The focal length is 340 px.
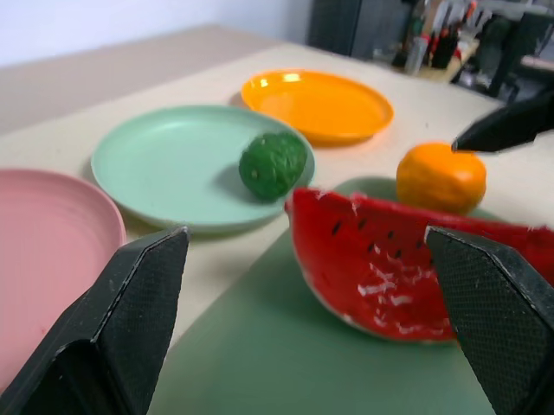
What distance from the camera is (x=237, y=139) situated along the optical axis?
0.36 m

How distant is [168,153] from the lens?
0.33 m

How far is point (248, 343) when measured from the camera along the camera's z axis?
194 millimetres

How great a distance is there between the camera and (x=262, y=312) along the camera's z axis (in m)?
0.21

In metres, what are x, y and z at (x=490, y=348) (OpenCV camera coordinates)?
(0.046, 0.030, 0.072)

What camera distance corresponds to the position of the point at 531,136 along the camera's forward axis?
20.0cm

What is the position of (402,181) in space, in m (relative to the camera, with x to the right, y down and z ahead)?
(0.105, -0.023, 0.286)

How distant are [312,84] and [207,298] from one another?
40.4 centimetres

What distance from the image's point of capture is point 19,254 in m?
0.22

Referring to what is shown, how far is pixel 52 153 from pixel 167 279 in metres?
0.31

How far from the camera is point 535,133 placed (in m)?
0.20

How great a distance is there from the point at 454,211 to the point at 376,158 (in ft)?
0.42

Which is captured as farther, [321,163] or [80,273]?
[321,163]

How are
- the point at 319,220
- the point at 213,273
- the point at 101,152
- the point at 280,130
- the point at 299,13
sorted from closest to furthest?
the point at 319,220
the point at 213,273
the point at 101,152
the point at 280,130
the point at 299,13

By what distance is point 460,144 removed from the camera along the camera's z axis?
197mm

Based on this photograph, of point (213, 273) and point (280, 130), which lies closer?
point (213, 273)

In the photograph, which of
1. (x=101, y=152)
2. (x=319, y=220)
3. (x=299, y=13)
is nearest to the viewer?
(x=319, y=220)

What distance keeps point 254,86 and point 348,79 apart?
15.6 centimetres

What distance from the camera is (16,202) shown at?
255mm

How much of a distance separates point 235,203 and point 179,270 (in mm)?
195

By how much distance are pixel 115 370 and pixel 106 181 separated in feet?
0.81

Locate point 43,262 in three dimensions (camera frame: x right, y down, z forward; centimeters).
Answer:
(-15.3, 3.5, 22.1)
